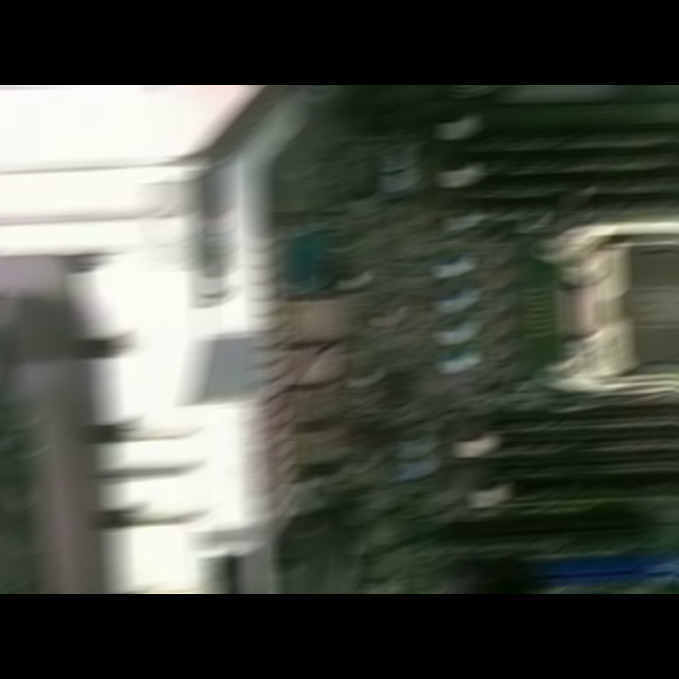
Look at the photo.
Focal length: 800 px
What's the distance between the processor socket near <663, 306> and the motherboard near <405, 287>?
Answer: 11.4 cm
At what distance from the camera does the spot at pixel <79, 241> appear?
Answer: 38.7 cm
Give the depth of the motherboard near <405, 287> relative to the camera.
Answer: 34.9 cm
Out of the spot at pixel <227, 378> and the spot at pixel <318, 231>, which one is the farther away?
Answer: the spot at pixel <318, 231>
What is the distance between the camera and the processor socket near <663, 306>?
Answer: 33.3 cm
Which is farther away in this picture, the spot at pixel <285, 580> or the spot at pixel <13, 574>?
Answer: the spot at pixel <13, 574>
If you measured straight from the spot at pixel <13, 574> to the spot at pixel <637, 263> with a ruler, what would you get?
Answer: 29.3 cm
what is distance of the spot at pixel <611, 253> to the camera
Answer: 33.3 cm
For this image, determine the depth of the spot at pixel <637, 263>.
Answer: 33.5 cm
